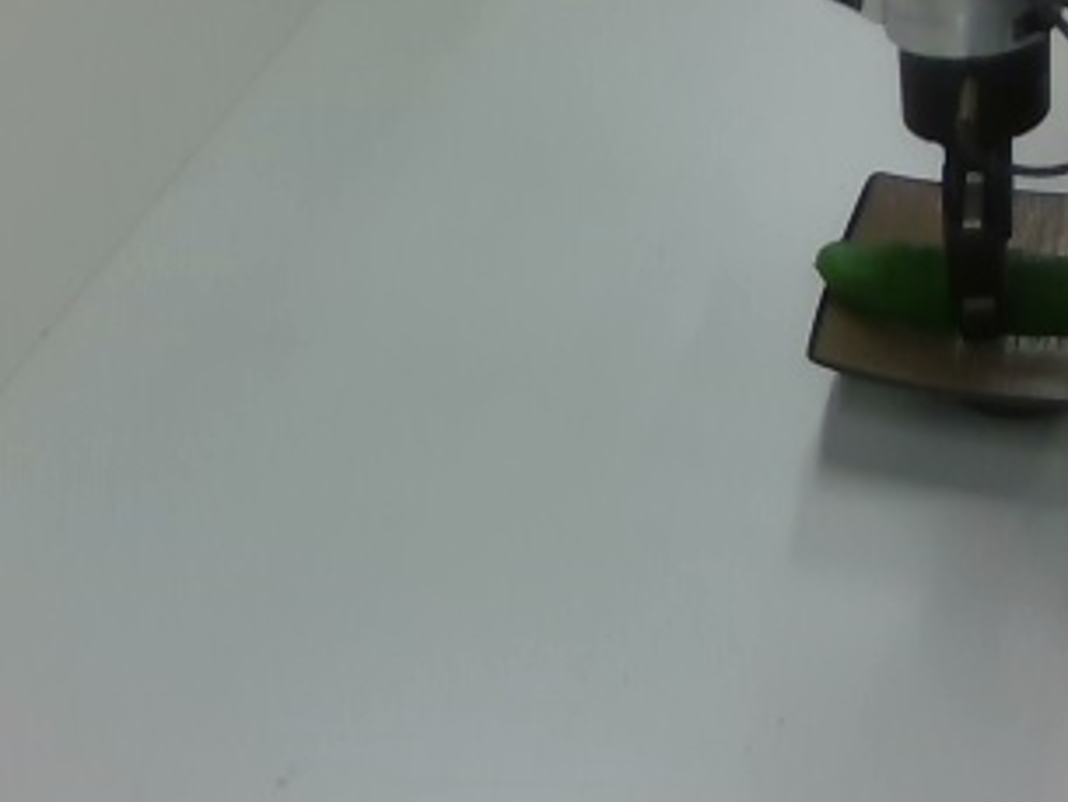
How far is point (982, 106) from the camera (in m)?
1.086
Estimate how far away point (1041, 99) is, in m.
1.097
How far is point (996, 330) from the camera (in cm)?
117.4
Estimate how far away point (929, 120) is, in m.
1.105
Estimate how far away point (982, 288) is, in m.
1.133
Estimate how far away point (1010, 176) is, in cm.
112.4
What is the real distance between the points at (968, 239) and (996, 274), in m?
0.032
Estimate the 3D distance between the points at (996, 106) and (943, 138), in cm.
3.2
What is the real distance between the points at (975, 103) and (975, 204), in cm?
5.3
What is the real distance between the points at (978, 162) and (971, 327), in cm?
10.6
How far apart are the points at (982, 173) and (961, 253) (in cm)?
4.3
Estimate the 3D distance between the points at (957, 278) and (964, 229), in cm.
3.9
